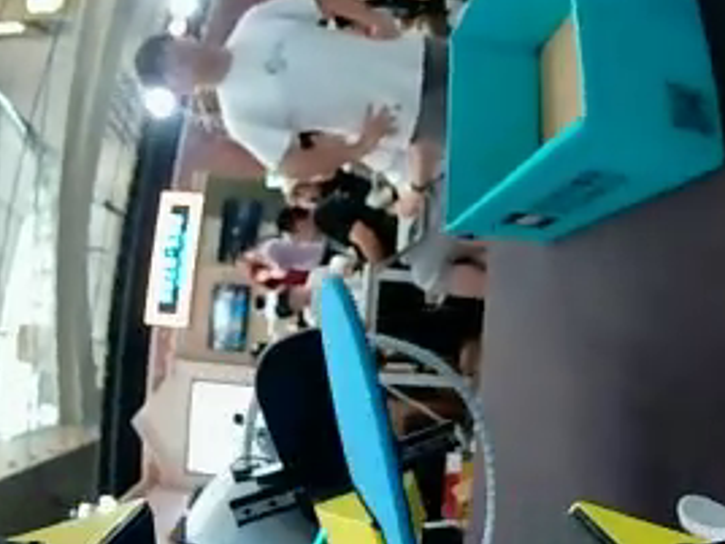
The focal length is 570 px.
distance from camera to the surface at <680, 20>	40.1 cm
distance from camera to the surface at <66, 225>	610.7 cm
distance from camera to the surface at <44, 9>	513.1 cm
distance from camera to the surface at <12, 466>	546.0 cm
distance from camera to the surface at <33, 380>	604.1 cm
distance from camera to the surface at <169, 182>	700.4 cm
